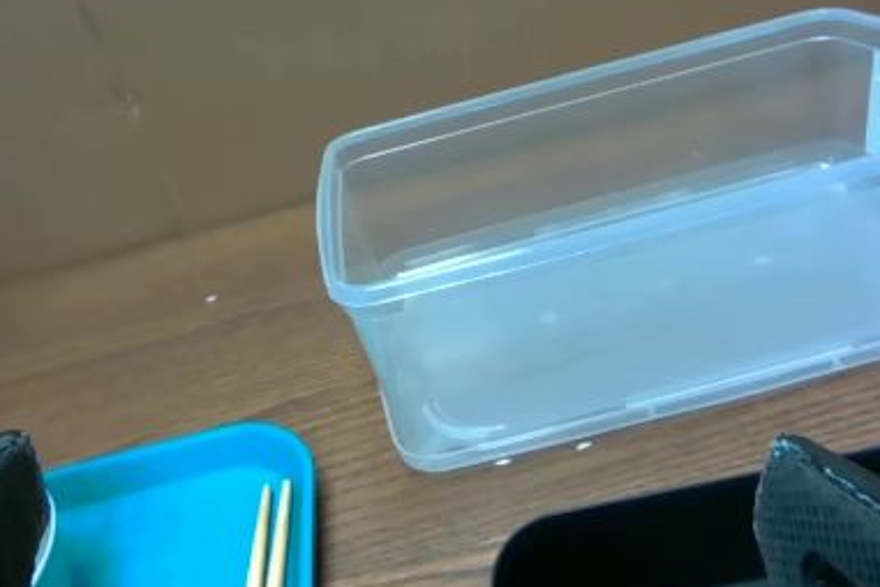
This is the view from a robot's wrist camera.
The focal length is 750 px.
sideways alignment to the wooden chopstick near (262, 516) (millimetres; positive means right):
-62
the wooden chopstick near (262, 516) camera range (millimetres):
334
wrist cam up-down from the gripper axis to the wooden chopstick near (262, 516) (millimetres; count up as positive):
-197
